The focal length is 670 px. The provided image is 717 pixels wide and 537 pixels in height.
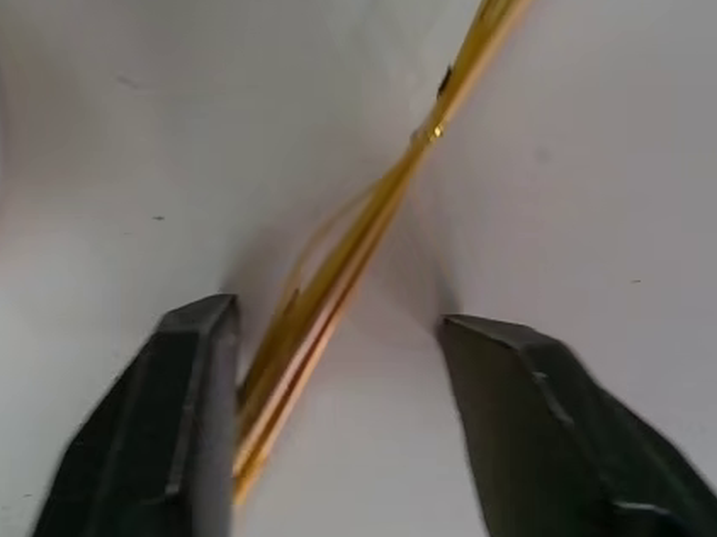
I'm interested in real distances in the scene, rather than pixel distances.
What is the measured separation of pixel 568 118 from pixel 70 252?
8.1 centimetres

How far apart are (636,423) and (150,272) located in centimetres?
7.3

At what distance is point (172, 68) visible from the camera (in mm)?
100

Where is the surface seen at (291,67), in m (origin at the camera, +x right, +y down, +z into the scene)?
(-0.010, -0.031, 0.101)

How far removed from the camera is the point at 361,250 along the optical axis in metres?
0.11

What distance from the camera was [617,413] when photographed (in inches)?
2.92

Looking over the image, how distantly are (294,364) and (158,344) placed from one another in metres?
0.03

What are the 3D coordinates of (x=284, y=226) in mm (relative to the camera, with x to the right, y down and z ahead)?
(-12, -7, 106)

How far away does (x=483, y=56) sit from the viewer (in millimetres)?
101

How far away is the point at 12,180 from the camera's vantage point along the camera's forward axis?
0.338 feet

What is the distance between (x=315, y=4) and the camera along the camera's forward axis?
0.10 metres

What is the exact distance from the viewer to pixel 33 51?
98 millimetres

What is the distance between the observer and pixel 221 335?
9.5 centimetres

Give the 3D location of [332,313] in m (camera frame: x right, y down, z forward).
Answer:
(-0.004, 0.007, 0.108)

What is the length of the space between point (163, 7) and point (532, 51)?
55 mm

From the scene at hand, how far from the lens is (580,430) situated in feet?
0.23

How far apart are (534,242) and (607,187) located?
0.01 meters
